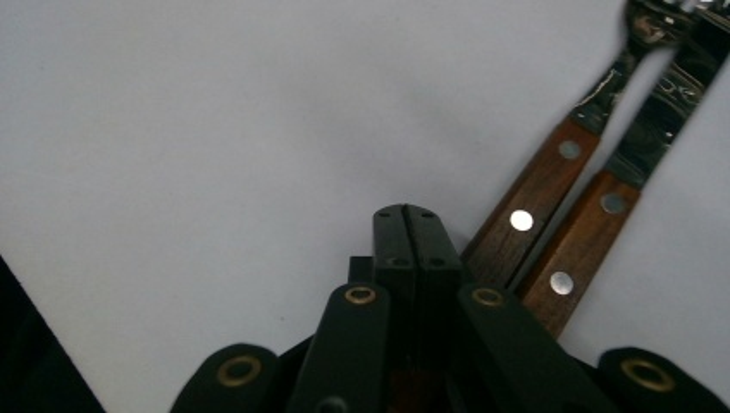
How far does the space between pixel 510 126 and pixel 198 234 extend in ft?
0.341

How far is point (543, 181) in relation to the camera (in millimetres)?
107

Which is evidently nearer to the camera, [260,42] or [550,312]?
[550,312]

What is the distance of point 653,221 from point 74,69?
20.0 cm

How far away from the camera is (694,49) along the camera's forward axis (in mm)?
120

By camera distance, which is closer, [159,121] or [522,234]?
[522,234]

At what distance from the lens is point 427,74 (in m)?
0.126

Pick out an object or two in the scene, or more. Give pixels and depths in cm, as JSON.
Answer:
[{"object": "knife", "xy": [603, 214], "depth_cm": 10.5}]

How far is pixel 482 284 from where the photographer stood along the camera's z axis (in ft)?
0.239

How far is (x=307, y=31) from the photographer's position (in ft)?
0.440

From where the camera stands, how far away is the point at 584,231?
10.3 centimetres

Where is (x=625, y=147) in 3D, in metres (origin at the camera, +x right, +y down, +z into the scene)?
(0.079, -0.018, 0.112)

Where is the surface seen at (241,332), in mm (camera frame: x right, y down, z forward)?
(-35, 36, 106)

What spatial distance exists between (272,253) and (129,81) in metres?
0.084

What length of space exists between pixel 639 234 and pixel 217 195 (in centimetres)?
12.8

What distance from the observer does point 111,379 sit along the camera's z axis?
0.105 meters

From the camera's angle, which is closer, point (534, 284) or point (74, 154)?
point (534, 284)

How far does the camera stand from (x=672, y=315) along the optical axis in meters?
0.101
